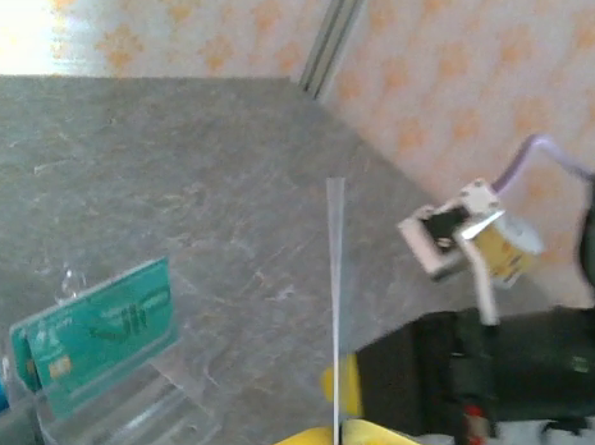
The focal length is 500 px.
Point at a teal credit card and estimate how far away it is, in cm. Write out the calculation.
Location: (74, 348)
Edges: (23, 378), (173, 307)
Span in pixels = √((173 − 23)² + (378 − 307)²) = 166 px
Physical span ≈ 9.0 cm
Depth = focal length × physical span / span in pixels = 500 × 9.0 / 166 = 27.1 cm
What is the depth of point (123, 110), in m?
0.566
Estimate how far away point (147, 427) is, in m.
0.318
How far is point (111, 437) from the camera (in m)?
0.304
